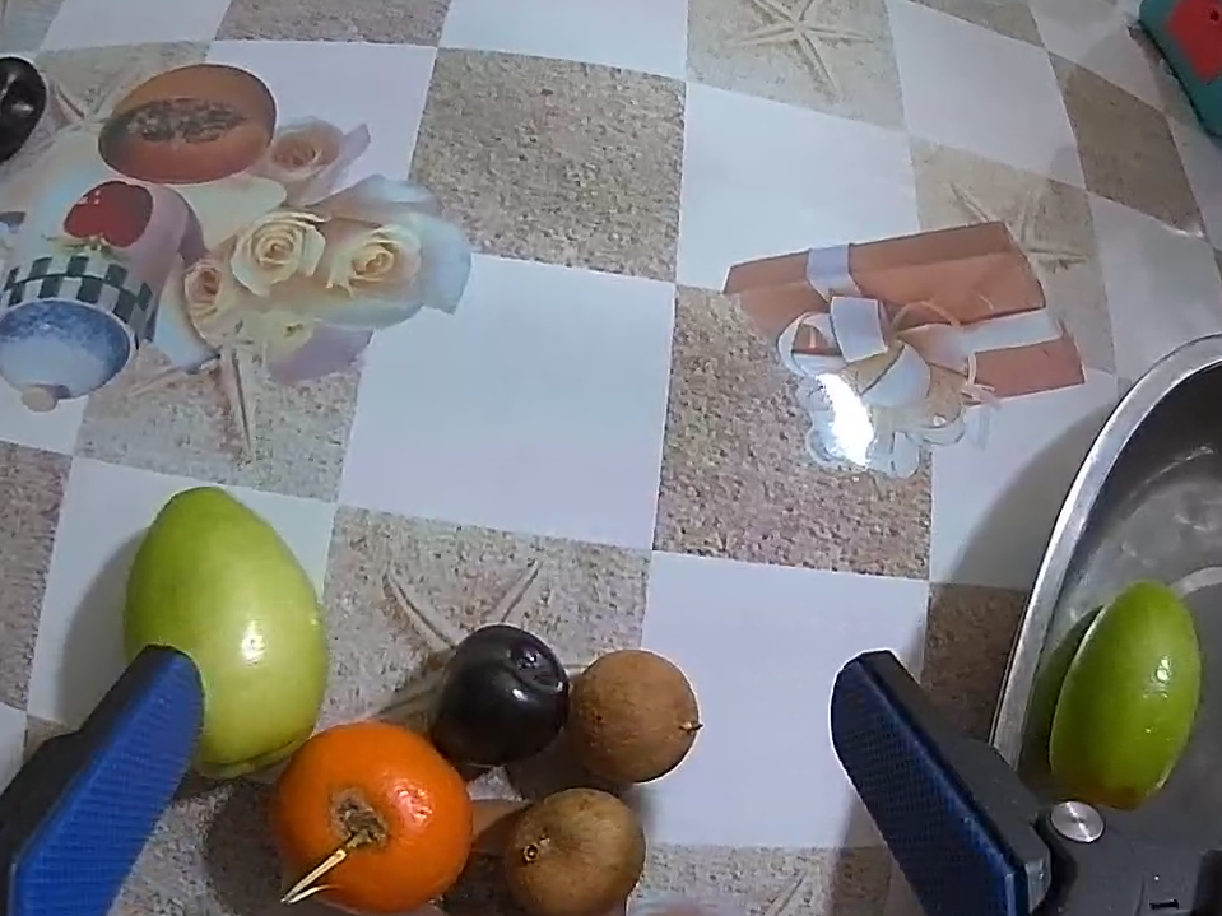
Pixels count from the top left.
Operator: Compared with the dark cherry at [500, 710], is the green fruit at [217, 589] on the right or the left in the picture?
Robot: left
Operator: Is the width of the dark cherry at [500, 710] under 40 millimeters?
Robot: yes
